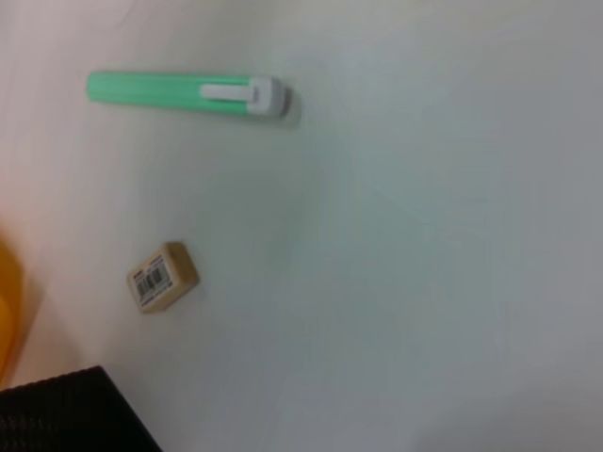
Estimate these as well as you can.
The true width of the green stick is 1.4cm.
The direct distance between the eraser @ (164, 277) and the green stick @ (184, 91) works out to 8.3cm.
The eraser has a depth from the camera of 26.1cm.
